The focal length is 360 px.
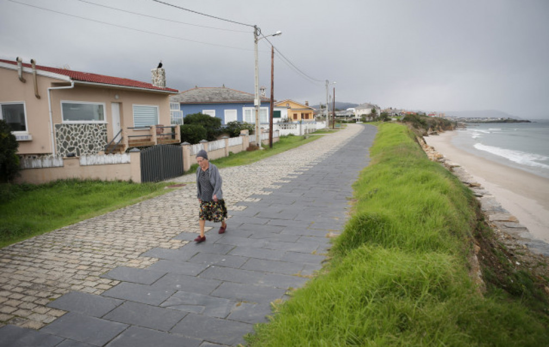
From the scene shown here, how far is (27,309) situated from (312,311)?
321 cm

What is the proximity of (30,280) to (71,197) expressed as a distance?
6121 mm

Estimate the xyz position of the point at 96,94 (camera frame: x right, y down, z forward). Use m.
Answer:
(-7.66, -3.41, 15.63)

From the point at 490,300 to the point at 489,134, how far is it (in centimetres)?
7429

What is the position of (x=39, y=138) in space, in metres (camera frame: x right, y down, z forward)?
(-8.92, -1.32, 13.80)

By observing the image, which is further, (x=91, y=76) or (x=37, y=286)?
(x=91, y=76)

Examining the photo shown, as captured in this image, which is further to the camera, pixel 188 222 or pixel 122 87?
pixel 122 87

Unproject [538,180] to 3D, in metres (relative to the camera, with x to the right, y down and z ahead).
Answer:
(13.79, 0.34, 19.00)

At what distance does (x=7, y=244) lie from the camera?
6.50 meters

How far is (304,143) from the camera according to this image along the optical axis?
1129 inches

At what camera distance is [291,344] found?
3037 millimetres

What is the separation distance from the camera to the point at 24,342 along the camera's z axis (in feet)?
11.3

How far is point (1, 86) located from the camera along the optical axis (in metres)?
13.8

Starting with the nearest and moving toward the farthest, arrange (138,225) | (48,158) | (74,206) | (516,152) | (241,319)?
(241,319) < (138,225) < (74,206) < (48,158) < (516,152)

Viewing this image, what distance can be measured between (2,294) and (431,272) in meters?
5.01

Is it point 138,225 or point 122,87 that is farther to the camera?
point 122,87

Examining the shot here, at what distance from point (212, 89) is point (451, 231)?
119 feet

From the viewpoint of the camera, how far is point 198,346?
334 cm

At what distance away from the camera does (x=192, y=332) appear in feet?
11.7

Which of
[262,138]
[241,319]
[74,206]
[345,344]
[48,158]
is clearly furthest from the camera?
[262,138]

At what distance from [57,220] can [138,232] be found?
9.56ft

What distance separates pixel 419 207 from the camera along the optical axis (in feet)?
21.1

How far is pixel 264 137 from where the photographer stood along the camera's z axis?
94.2 feet
